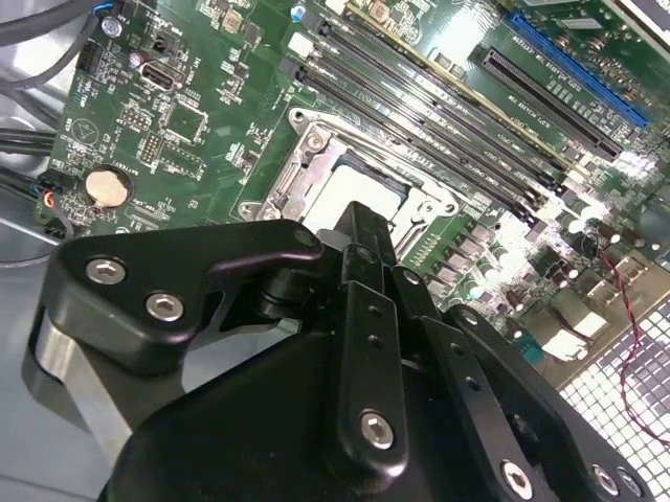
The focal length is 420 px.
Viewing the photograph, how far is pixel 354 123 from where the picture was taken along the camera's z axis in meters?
0.203

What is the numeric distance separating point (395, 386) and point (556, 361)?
0.234 meters

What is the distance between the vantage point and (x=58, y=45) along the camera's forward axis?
0.638ft

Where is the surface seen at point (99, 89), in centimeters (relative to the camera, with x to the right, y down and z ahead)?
(-10.9, -7.5, 19.2)

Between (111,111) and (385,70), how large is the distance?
13.2 centimetres

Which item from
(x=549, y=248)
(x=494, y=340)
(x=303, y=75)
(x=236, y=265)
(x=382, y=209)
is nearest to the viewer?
(x=236, y=265)

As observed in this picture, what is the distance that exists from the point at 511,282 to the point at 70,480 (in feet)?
0.783

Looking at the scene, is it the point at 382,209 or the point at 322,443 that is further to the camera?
the point at 382,209

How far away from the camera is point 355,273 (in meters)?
0.110

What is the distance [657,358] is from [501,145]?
137 millimetres

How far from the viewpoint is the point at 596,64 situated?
0.170 meters

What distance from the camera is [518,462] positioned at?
0.222 ft

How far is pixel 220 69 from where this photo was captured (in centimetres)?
19.0

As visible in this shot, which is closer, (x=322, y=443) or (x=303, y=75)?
(x=322, y=443)

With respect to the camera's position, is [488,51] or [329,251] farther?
[488,51]

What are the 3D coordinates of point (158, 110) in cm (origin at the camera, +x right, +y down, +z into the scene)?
(-8.4, -6.7, 19.7)

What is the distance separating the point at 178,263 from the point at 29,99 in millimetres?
192

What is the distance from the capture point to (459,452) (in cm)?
7.0

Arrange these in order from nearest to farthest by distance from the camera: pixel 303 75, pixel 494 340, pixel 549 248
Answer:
pixel 494 340
pixel 303 75
pixel 549 248

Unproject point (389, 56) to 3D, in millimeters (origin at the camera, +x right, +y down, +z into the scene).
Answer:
(26, -88, 189)

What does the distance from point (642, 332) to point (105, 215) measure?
0.298m

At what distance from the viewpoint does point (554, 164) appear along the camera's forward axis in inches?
8.52

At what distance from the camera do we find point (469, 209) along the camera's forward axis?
9.09 inches
